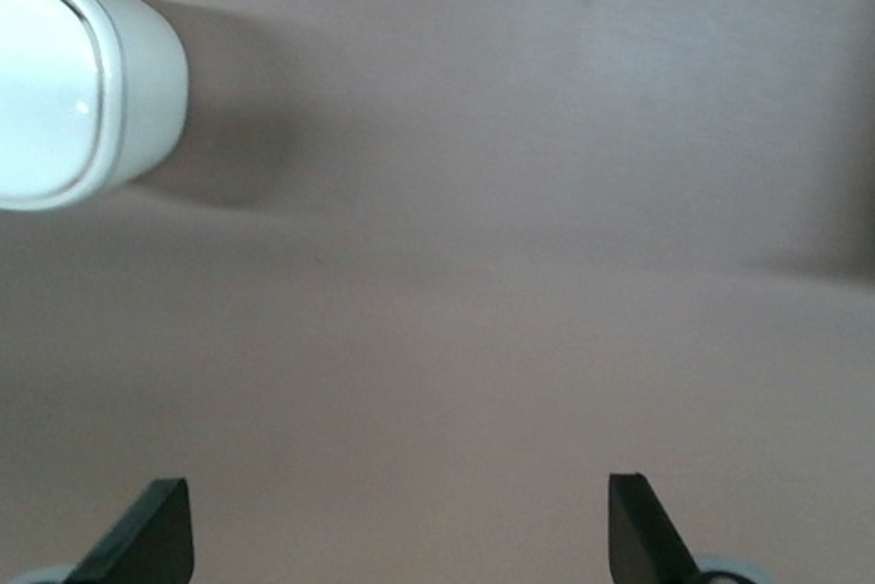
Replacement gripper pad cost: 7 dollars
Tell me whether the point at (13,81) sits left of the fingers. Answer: Yes.
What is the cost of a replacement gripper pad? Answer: 7 dollars
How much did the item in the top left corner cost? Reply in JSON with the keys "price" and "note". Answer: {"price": null, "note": "The photo doesn't show what it cost, so I can't tell."}
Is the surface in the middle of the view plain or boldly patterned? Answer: Plain, with no bold pattern
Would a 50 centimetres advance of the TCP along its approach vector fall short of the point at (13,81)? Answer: No.
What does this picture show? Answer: A mostly empty greyish-brown surface with a rounded white object at the top left and two dark gripper fingers at the bottom edge.
